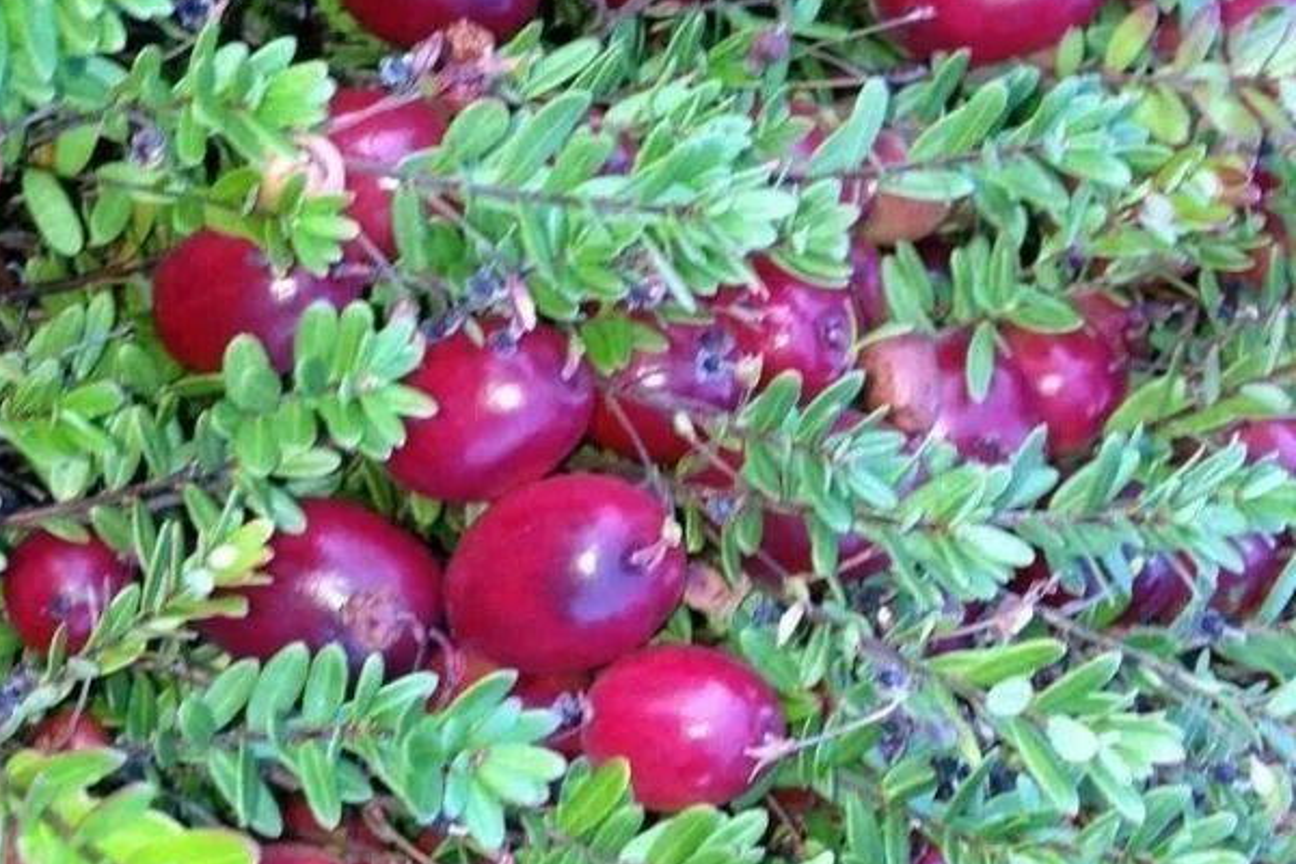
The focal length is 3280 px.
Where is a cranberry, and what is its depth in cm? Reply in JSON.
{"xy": [564, 575], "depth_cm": 24.2}
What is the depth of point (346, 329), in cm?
23.2
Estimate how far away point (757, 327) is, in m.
0.251
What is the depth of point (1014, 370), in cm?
25.9
